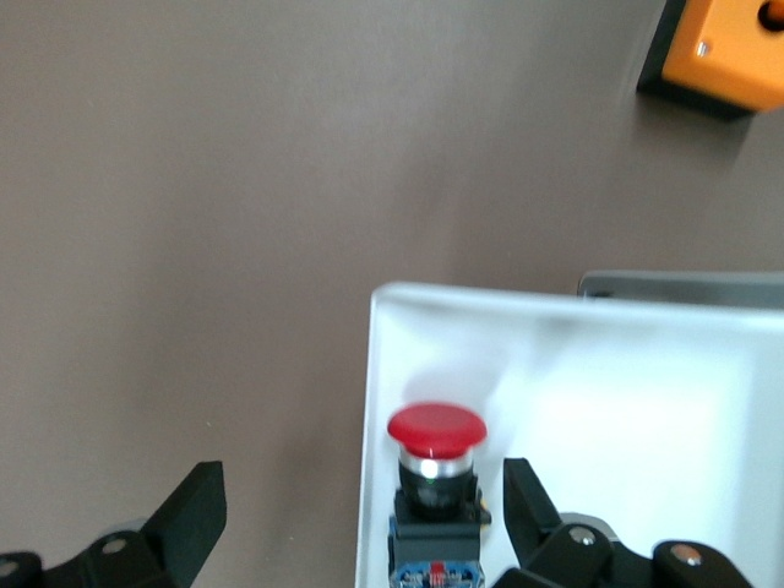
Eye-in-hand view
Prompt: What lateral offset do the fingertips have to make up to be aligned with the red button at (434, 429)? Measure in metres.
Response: 0.026 m to the right

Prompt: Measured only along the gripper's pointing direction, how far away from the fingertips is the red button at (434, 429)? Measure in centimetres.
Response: 1.6 cm

